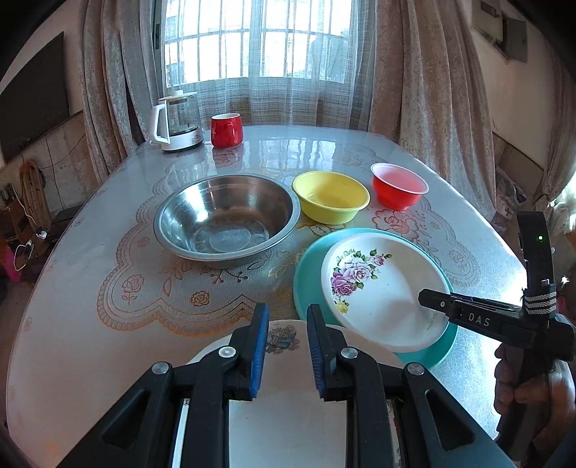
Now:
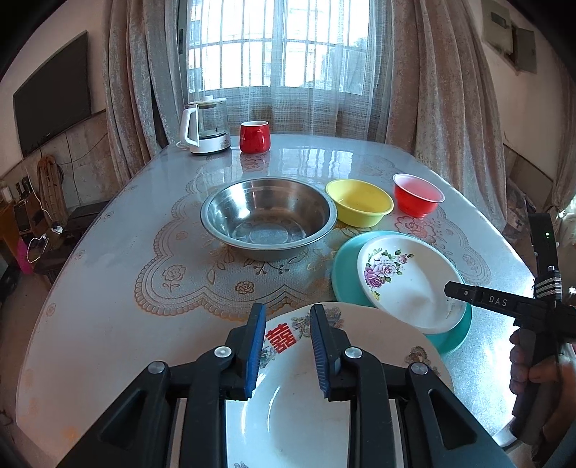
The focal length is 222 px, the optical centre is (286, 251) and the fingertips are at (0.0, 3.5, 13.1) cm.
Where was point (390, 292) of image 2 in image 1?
[362, 301]
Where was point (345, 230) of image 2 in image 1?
[314, 228]
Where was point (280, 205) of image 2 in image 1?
[241, 204]
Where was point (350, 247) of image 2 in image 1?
[316, 249]
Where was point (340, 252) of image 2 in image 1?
[305, 256]
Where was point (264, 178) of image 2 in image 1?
[224, 175]
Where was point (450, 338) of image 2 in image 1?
[431, 352]
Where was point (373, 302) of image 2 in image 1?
[337, 316]
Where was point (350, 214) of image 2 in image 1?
[320, 211]
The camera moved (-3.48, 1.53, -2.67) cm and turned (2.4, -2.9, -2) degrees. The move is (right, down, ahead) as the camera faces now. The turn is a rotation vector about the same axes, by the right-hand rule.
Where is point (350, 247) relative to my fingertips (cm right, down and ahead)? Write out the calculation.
Same point in image 1: (316, 249)
Lens distortion: small
Without the rotation = (316, 249) rotated by (-2.4, 2.9, 2) degrees = (327, 260)
Shift in x = 327 - 350 = -23 px
Pixels from centre = 327 - 286 = 41 px
Depth = (focal length * move right - pixels from centre * move ahead) / shift = (222 * (-3.48) - 41 * (-2.67)) / (-23) = (-772.56 - (-109.47)) / (-23) = -663.09 / (-23) = 28.8 cm
Right of the camera ~ 8.5 cm
Down from the camera ~ -0.5 cm
From the fingertips = (right, down, depth) - fingertips = (8.5, -0.5, 28.8) - (0.0, 3.5, 13.1) = (8.5, -4.0, 15.7) cm
Between the fingers? no
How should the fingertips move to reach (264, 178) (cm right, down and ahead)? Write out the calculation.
Same point in image 1: (224, 175)
Lens distortion: too large to triangulate
Estimated depth ~ 34.0 cm
Right of the camera ~ -3.6 cm
Down from the camera ~ -11.7 cm
From the fingertips = (right, down, depth) - fingertips = (-3.6, -11.7, 34.0) - (0.0, 3.5, 13.1) = (-3.6, -15.2, 20.9) cm
Between the fingers? no
